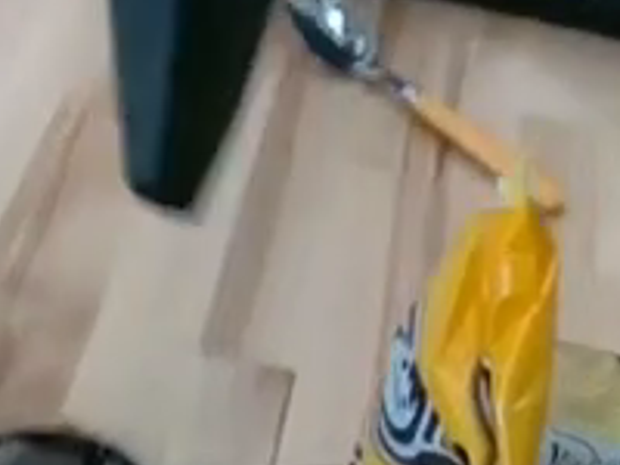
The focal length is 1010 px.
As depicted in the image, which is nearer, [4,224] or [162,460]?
[162,460]

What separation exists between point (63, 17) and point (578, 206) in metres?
0.290

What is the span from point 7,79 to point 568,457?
45.7 centimetres

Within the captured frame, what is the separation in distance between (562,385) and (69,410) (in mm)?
310

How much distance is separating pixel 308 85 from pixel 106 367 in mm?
203

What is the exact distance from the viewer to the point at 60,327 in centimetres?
43.0

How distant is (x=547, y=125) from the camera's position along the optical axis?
0.547 metres

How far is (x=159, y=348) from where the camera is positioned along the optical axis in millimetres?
427

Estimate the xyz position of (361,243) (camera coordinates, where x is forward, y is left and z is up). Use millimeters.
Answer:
(477, -25, -6)

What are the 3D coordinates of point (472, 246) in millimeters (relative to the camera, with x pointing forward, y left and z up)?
(118, -19, -2)

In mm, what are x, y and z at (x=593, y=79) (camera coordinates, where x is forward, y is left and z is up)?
(578, -164, 88)

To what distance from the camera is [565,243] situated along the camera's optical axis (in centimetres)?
49.1

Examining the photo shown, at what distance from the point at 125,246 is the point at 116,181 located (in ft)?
0.133

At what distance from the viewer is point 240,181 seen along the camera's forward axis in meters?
0.496

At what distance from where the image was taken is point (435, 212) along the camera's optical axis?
49.6cm

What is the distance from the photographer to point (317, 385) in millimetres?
422

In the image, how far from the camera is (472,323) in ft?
0.369

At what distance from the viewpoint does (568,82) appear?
22.61 inches

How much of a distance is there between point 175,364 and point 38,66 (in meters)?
0.196
